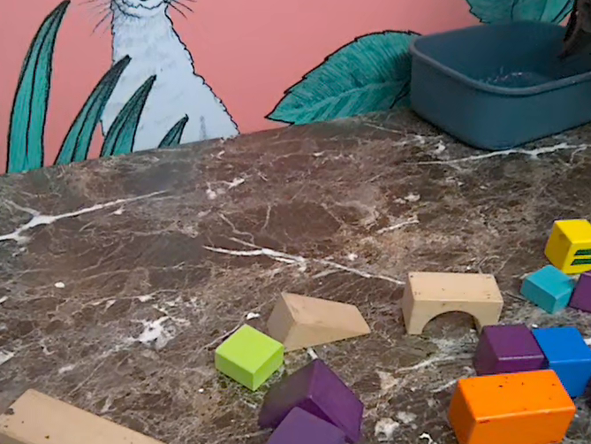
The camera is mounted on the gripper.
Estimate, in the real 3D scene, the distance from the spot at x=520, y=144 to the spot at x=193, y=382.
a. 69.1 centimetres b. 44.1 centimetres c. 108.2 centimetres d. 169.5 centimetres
b
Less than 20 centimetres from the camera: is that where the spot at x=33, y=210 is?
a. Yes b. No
b
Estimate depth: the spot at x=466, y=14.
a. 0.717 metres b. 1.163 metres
a
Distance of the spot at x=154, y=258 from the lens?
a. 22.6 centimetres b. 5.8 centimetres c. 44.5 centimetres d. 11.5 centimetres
c
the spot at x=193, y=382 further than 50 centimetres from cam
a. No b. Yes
a
